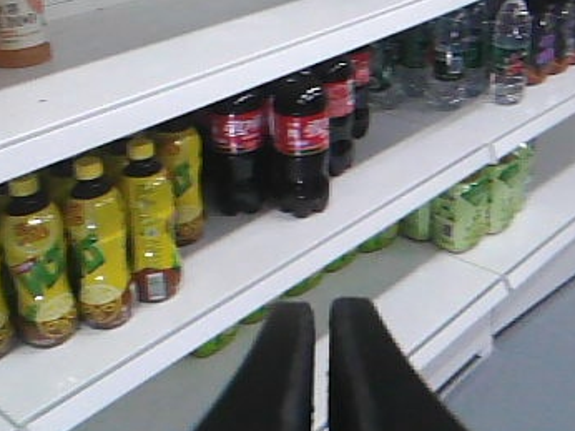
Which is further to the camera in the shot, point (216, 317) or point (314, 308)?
point (314, 308)

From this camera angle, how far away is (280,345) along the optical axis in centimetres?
10.2

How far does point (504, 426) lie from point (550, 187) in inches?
23.51

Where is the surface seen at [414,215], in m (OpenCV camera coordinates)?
(0.243, 0.000, 1.571)

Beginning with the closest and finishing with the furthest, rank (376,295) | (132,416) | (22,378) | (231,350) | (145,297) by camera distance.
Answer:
1. (22,378)
2. (145,297)
3. (132,416)
4. (231,350)
5. (376,295)

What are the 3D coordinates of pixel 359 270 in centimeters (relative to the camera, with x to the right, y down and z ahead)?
(13.4, 10.1, 152.9)

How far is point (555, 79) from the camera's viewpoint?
1661 mm

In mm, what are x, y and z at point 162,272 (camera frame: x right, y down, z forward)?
(-152, 68, 1014)

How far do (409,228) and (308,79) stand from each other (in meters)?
0.549

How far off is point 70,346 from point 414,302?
2.213 feet

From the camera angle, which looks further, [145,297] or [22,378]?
[145,297]

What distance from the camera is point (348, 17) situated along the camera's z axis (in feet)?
3.475

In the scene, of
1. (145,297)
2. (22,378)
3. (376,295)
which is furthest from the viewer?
(376,295)

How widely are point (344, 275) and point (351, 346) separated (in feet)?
4.668

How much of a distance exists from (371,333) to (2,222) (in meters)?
0.847

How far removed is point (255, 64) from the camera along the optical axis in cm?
92.4

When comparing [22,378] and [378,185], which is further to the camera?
[378,185]

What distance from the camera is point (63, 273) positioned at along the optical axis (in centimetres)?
94.9

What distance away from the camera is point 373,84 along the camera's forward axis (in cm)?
148.7

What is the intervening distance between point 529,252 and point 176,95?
93.7 cm

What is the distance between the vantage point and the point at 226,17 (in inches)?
42.65

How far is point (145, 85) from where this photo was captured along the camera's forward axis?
86.2 centimetres

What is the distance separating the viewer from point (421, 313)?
55.92 inches
